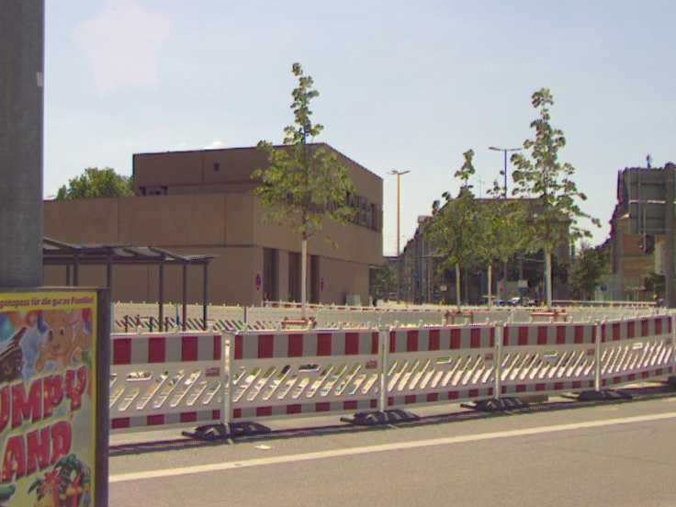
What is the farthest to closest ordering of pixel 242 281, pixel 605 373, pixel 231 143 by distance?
pixel 231 143
pixel 242 281
pixel 605 373

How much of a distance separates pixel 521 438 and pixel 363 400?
7.29 feet

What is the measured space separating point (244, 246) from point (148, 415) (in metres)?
21.2

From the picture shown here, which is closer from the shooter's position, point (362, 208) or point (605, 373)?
point (605, 373)

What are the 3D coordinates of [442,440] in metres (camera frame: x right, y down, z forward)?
(0.96, 1.72, 9.02)

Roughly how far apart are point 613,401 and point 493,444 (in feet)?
14.5

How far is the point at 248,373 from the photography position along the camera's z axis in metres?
13.8

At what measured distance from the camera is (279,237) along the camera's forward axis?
110 ft

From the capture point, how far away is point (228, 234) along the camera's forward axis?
3019 centimetres

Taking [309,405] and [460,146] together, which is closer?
[309,405]

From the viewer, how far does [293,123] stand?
1864 centimetres

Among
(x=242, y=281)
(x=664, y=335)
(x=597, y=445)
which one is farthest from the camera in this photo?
(x=242, y=281)

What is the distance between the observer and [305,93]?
18.7 m

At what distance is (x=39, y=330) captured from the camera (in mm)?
2383

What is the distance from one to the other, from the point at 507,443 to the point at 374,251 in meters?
41.6

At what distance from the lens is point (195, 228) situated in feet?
100

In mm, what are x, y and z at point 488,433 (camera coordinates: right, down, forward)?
(1449, 1729, 9511)

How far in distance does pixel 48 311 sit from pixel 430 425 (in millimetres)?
7960

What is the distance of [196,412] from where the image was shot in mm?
9336

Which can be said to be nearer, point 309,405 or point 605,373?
point 309,405

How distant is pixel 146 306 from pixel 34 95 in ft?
83.2

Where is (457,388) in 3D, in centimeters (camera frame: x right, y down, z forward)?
(147, 165, 1204)

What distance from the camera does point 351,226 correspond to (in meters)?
45.1
